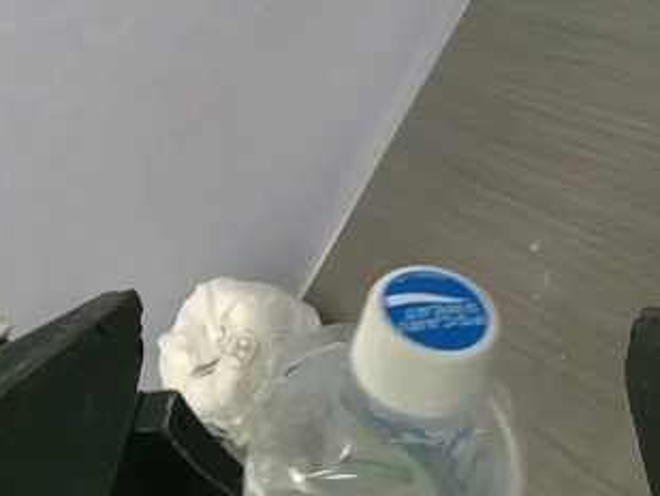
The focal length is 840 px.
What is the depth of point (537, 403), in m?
0.625
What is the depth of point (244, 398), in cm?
72.4
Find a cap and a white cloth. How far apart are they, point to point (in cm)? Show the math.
Cap: at (426, 330), depth ≈ 18.0 cm
White cloth: at (231, 328), depth ≈ 73.1 cm
Offset in the image plane ≈ 16.4 cm
Depth offset = 73.1 − 18.0 = 55.1 cm
Total distance = √(offset in the image plane² + depth offset²) = √(16.4² + 55.1²) = 57.5 cm
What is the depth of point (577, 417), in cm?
59.9
